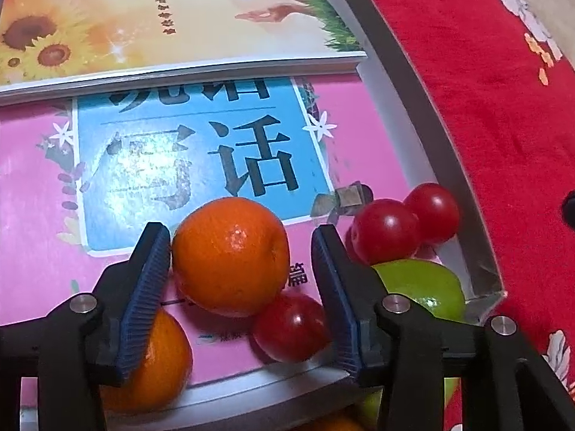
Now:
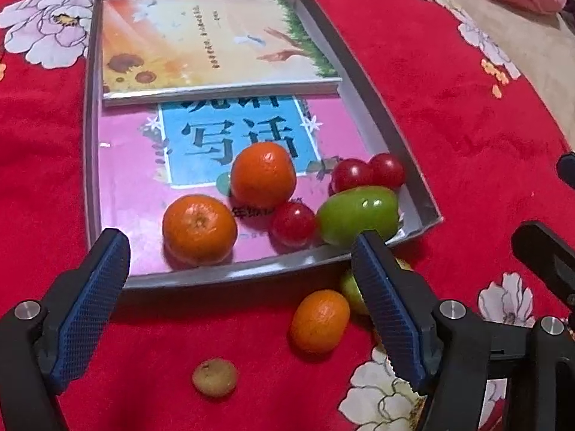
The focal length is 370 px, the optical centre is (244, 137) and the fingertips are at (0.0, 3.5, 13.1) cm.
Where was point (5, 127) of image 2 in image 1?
out of view
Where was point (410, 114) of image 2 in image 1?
[457, 109]
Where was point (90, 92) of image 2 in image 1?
out of view
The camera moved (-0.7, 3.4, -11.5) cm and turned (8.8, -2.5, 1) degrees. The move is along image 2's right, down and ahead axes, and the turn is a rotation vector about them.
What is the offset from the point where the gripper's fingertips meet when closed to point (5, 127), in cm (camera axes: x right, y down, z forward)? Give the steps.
In image 1: out of view, so can't triangulate
Depth ≈ 23.2 cm
Right of the camera ≈ -17.7 cm
Down from the camera ≈ -0.8 cm
Offset = (right, down, depth) - fingertips = (-17.7, -0.8, 23.2) - (0.0, 3.5, 13.1) = (-17.7, -4.3, 10.1) cm
If I closed now, would that point be between the fingertips? no
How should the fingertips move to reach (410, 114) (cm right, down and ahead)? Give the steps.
In image 1: (457, 109)
Lens distortion: too large to triangulate
Depth ≈ 32.8 cm
Right of the camera ≈ 15.8 cm
Down from the camera ≈ -2.2 cm
Offset = (right, down, depth) - fingertips = (15.8, -2.2, 32.8) - (0.0, 3.5, 13.1) = (15.8, -5.7, 19.7) cm
If I closed now, would that point be between the fingertips? no
